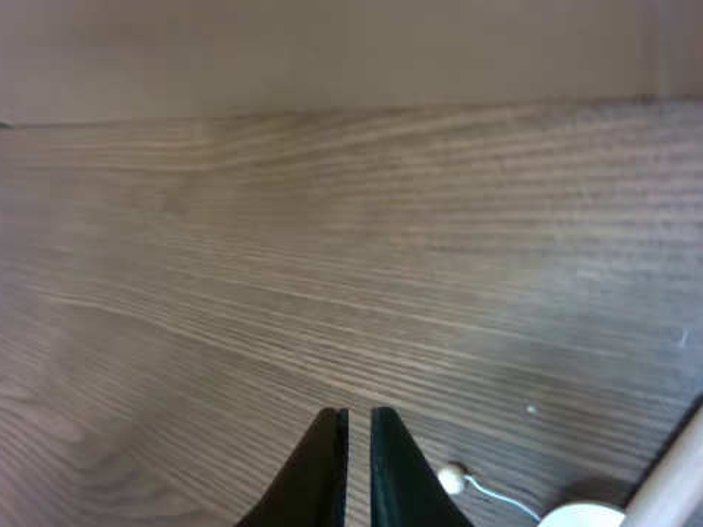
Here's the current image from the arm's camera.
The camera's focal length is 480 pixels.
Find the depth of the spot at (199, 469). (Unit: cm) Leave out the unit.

28.3

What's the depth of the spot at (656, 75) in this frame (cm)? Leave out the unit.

19.6

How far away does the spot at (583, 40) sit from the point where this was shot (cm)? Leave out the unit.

18.8

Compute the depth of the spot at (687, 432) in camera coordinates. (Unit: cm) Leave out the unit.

16.7

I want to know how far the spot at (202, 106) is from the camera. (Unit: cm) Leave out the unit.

35.5

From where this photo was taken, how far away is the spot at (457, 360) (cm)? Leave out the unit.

22.4

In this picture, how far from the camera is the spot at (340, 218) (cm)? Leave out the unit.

28.2

